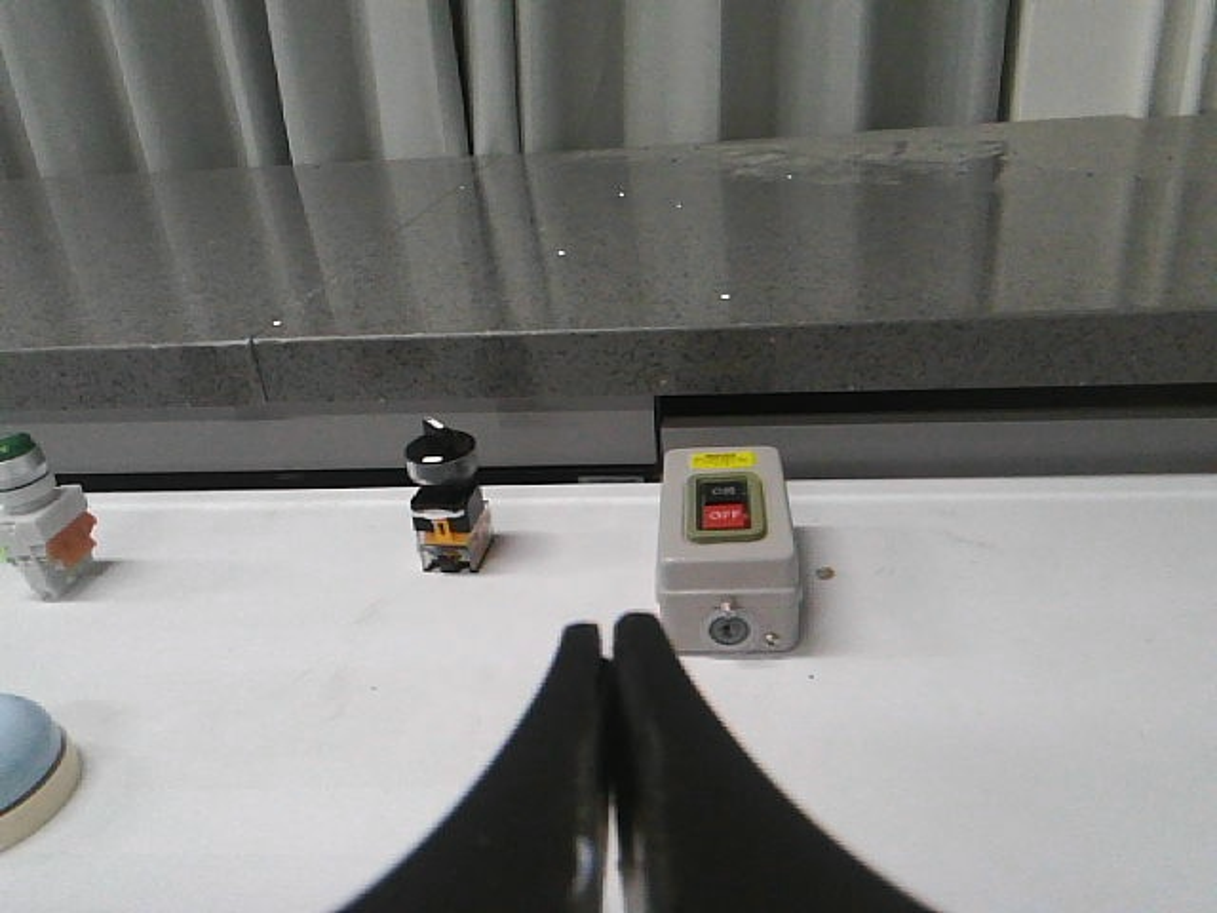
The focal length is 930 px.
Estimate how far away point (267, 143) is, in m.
1.138
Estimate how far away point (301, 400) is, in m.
0.534
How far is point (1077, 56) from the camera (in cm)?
100.5
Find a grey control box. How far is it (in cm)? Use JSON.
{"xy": [729, 588], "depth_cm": 38.0}
